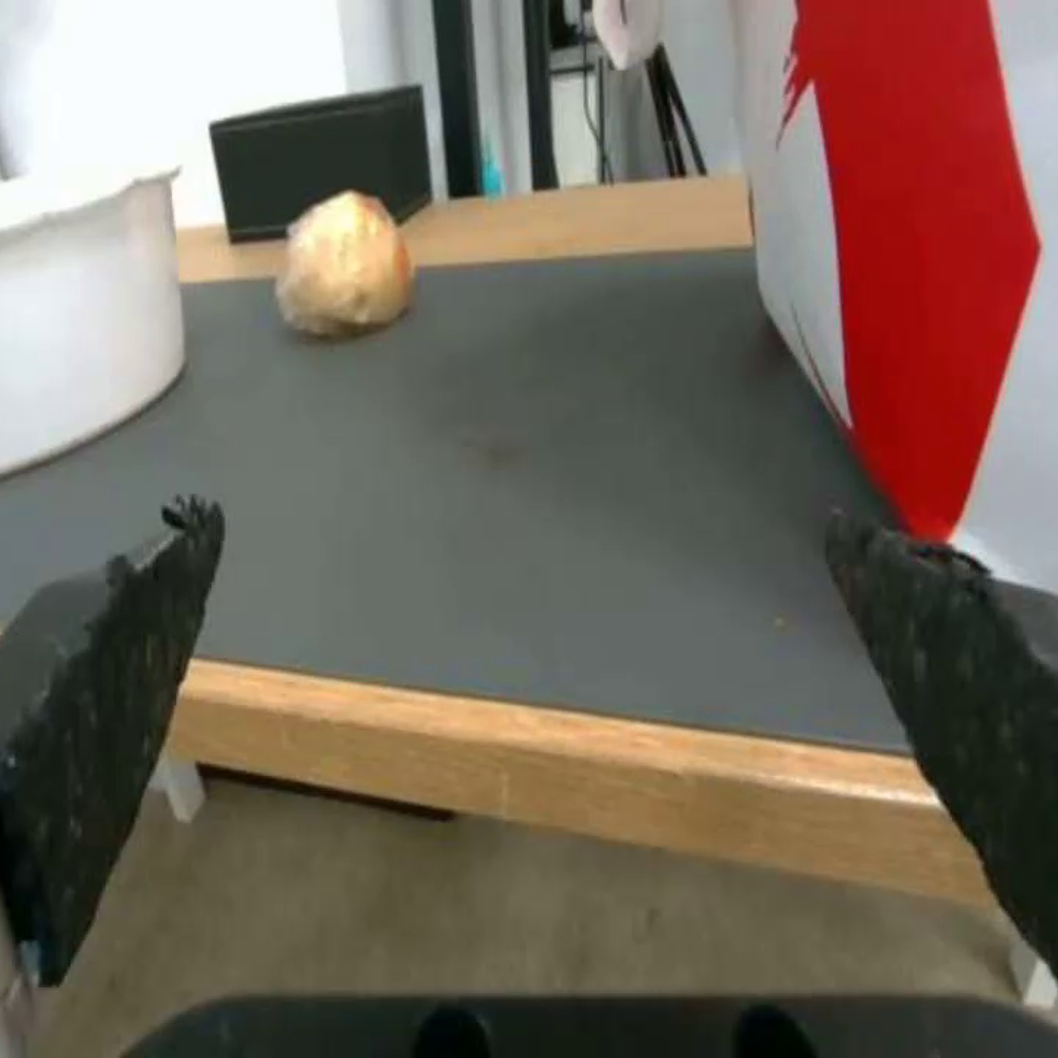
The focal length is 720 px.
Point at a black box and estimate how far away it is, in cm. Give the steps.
Pixel: (284, 159)
Edge pixels: (219, 182), (427, 150)
Span in the image = √((427 - 219)² + (182 - 150)²) = 210 px
True span ≈ 22.5 cm
Depth = focal length · true span / span in the image = 720 · 22.5 / 210 = 77.1 cm
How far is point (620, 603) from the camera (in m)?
0.230
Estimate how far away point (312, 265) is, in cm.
43.8
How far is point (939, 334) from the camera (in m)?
0.164
